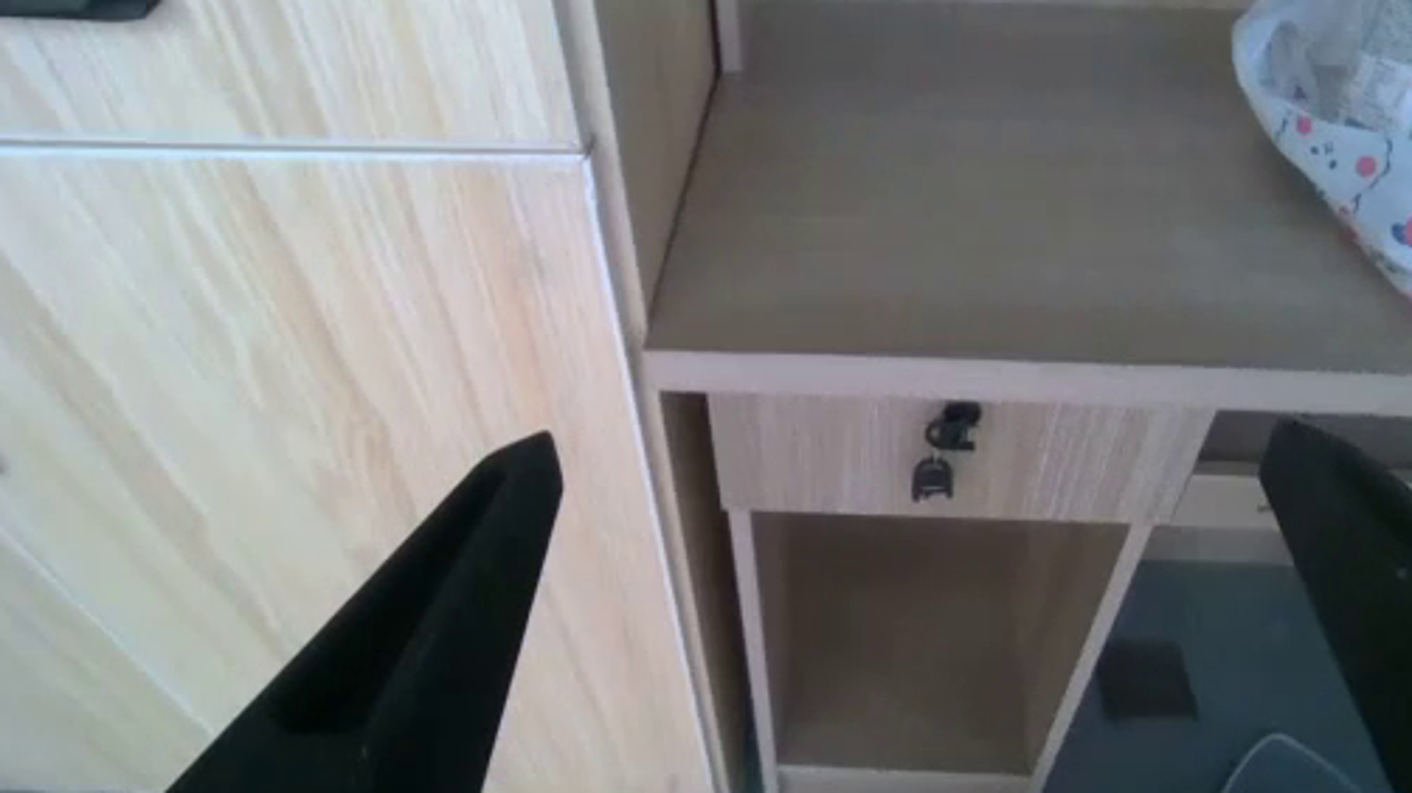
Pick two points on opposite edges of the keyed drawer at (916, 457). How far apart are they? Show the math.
Real size: about 28.8 cm
Opposite edges: (716, 451), (1189, 467)
Size in the image = sqrt((1189 - 716)^2 + (467 - 451)^2) = 473 px
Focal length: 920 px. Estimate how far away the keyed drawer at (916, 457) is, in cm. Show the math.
Depth = focal length * real size / size in the image = 920 * 28.8 / 473 = 56.0 cm
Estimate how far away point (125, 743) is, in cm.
85.3
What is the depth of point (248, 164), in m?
0.409
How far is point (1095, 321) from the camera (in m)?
0.509
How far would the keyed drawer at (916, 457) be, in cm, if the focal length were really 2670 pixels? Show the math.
Depth = focal length * real size / size in the image = 2670 * 28.8 / 473 = 162.6 cm
